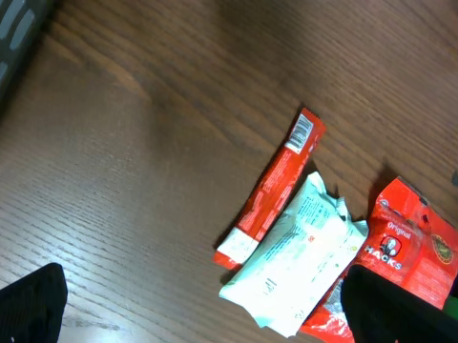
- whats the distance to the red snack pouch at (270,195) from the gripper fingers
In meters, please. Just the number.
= 0.184
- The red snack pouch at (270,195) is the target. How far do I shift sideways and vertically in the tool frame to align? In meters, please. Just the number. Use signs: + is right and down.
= [0.060, 0.064]
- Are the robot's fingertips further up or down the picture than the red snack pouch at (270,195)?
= down
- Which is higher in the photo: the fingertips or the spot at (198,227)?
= the spot at (198,227)
